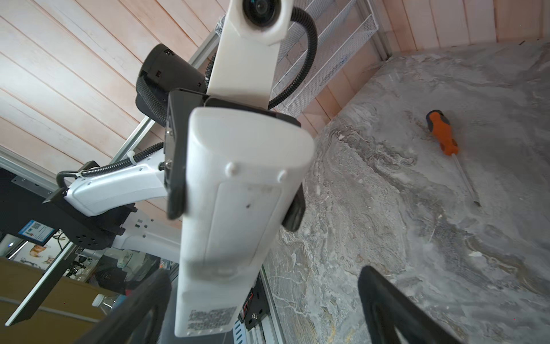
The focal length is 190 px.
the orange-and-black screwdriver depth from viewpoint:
36.0 cm
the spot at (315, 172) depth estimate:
58.4 cm
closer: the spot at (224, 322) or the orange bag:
orange bag not visible
